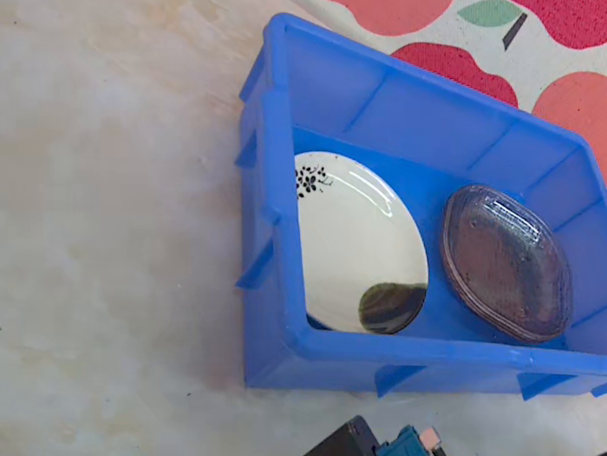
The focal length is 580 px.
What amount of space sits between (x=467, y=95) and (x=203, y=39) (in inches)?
9.28

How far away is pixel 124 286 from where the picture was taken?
39.2 centimetres

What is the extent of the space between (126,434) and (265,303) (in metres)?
0.099

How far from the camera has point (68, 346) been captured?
14.22 inches

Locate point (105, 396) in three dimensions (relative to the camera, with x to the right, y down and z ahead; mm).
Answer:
(-105, 87, 356)

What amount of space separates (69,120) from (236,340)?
0.591 ft

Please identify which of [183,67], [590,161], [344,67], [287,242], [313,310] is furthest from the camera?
[590,161]

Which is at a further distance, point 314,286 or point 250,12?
point 250,12

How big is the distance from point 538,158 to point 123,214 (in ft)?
1.320

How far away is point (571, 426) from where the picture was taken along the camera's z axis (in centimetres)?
50.5

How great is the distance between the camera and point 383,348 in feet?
1.087

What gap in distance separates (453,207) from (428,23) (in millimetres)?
227

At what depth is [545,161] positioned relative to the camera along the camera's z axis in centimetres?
58.4

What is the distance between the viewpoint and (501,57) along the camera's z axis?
636 mm

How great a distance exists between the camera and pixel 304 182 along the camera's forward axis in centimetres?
47.6

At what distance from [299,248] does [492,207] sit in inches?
11.29

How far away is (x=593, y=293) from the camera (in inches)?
20.77

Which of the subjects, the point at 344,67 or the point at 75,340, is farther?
the point at 344,67

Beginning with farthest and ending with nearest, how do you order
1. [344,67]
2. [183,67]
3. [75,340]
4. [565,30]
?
[565,30] → [183,67] → [344,67] → [75,340]

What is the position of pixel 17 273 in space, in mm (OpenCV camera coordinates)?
(-156, 23, 369)

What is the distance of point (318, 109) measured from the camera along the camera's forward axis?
49.9 cm

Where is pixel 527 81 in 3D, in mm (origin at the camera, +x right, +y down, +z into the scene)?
(266, -163, 647)

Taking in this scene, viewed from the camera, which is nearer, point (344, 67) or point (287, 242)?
point (287, 242)
